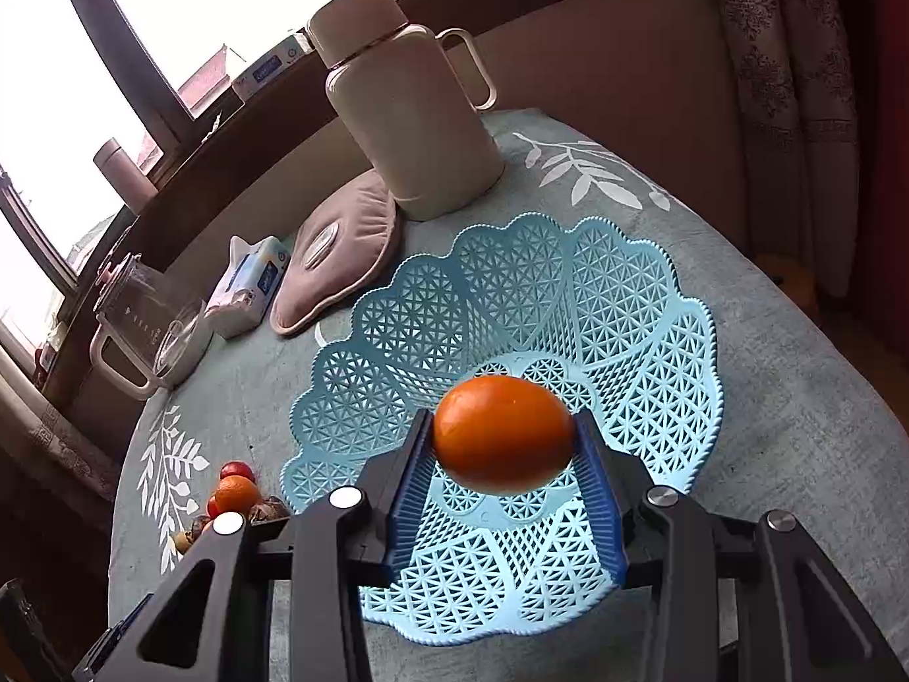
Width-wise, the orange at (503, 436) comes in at 40 millimeters.
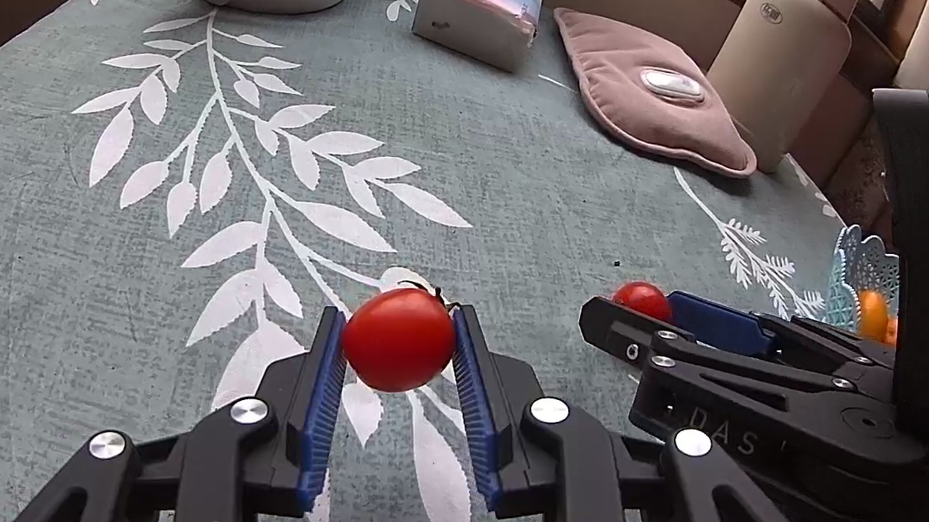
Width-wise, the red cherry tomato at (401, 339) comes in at 26 millimeters.
